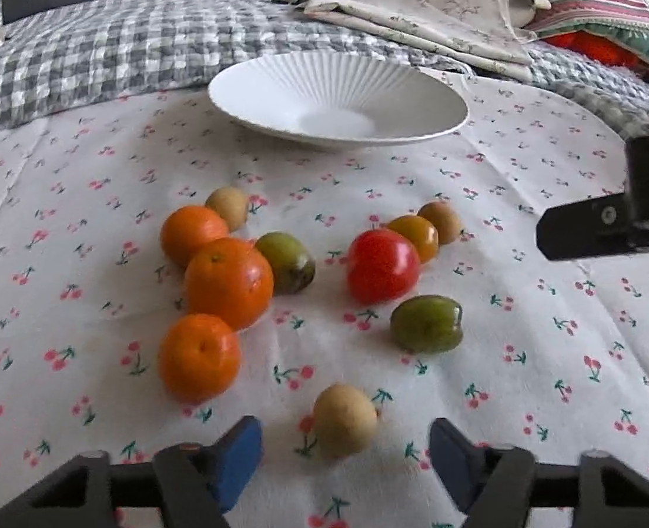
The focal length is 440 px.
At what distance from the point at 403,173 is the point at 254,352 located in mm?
193

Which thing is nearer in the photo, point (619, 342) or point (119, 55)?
point (619, 342)

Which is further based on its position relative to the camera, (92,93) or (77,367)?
(92,93)

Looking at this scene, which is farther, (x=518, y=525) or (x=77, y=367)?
(x=77, y=367)

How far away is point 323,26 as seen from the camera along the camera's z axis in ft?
1.570

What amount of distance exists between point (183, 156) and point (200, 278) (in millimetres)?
166

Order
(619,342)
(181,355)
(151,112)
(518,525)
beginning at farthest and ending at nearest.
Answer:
(151,112), (619,342), (181,355), (518,525)

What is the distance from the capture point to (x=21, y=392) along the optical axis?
169 millimetres

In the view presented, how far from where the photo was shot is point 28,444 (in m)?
0.151

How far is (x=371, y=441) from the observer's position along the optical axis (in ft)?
0.547

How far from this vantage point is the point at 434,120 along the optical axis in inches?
13.74

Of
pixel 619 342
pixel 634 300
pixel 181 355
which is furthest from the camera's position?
pixel 634 300

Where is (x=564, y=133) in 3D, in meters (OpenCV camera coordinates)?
(0.255, -0.149, 0.411)

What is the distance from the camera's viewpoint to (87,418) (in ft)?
0.541

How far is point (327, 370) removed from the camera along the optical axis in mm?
193

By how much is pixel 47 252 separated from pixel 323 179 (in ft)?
0.644

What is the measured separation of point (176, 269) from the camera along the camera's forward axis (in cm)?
23.3

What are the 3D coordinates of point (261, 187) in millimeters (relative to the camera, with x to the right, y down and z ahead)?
(-43, -53, 297)

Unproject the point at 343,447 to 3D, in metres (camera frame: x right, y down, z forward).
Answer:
(0.007, 0.069, 0.156)

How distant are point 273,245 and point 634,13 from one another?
2.672 ft

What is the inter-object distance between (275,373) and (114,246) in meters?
0.136

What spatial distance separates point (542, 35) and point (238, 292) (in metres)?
0.747

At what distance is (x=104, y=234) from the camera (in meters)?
0.256
